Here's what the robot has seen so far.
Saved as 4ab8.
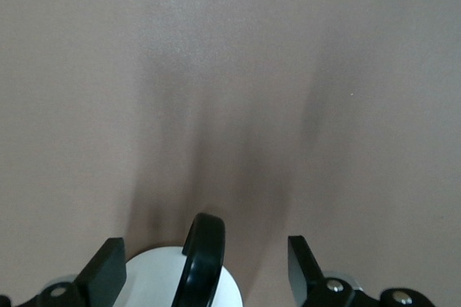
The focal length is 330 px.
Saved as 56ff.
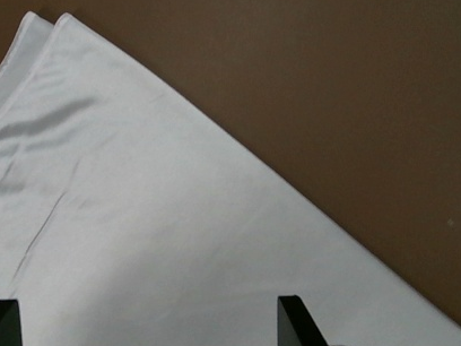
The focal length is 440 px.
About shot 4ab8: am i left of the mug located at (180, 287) No.
